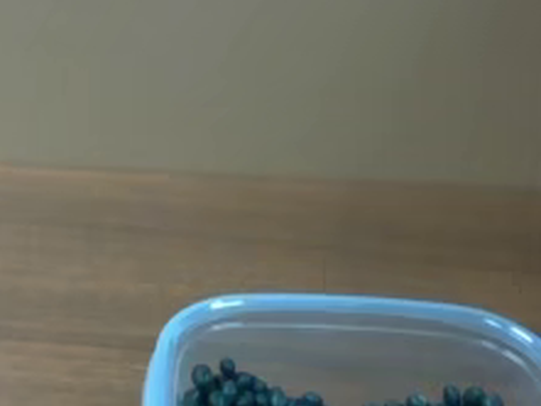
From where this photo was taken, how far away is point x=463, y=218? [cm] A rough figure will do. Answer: 61 centimeters
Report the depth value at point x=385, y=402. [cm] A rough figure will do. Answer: 36 centimeters
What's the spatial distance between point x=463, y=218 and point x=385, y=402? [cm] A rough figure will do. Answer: 27 centimeters
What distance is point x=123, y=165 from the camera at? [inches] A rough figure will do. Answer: 25 inches
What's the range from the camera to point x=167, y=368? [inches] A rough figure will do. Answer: 12 inches
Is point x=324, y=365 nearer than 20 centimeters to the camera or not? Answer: no
